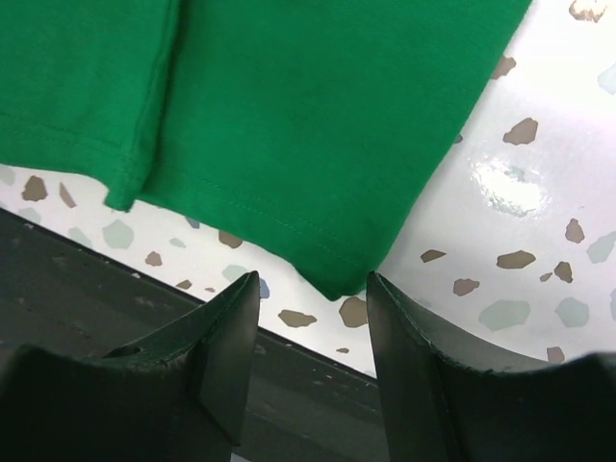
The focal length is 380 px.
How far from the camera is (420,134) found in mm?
133

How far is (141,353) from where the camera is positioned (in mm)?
71

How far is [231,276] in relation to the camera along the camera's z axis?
0.19m

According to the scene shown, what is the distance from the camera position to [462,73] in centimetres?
12.2

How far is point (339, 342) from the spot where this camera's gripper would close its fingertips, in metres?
0.06

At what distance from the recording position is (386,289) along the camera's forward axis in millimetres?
123

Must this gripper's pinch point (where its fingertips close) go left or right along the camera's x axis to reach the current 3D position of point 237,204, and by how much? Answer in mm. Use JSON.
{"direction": "left", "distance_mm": 32}

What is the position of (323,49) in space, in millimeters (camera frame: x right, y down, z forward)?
(3, -64, 128)

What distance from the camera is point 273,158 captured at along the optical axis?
150 millimetres

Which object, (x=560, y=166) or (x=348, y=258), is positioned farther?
(x=348, y=258)

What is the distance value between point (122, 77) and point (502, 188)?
0.15 m

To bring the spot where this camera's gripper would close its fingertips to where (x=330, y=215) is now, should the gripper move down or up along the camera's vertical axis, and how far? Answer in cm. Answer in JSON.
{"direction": "up", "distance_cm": 2.7}

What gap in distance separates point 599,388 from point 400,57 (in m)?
0.12

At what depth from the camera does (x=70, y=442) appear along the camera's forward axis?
0.04 metres

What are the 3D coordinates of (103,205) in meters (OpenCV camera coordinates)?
(-0.107, -0.016, 0.189)

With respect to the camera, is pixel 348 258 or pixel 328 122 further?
pixel 348 258

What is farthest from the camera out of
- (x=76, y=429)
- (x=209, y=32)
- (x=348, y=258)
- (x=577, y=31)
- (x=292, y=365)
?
(x=292, y=365)

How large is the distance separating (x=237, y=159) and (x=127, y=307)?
12.2cm

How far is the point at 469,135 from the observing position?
134 millimetres

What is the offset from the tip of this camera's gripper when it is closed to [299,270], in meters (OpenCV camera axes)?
(-0.006, -0.003, 0.017)

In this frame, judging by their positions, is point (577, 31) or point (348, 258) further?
point (348, 258)

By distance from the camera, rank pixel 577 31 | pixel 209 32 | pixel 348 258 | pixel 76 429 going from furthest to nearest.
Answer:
pixel 348 258, pixel 209 32, pixel 577 31, pixel 76 429

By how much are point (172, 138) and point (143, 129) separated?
12 mm

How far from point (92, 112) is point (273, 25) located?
0.09m

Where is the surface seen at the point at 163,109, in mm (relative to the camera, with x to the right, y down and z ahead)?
(-63, -53, 155)

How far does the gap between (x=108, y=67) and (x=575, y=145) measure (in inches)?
6.96

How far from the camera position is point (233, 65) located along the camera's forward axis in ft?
0.45
